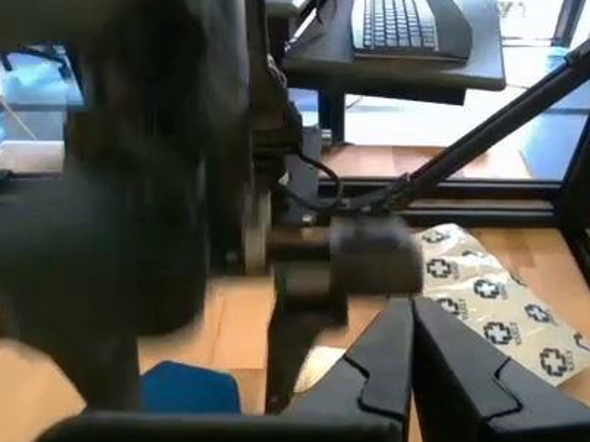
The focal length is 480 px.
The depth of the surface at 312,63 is seven hundred sixty-six millimetres.
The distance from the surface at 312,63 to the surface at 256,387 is five hundred thirty-four millimetres.
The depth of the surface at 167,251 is one hundred twenty-six millimetres.
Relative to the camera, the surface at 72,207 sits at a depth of one hundred twenty-four millimetres.
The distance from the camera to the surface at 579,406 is fifty-six millimetres.
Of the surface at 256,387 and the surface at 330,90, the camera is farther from the surface at 330,90.
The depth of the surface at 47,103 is two thousand seven hundred fifty millimetres.
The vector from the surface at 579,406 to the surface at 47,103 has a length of three thousand ninety-two millimetres.
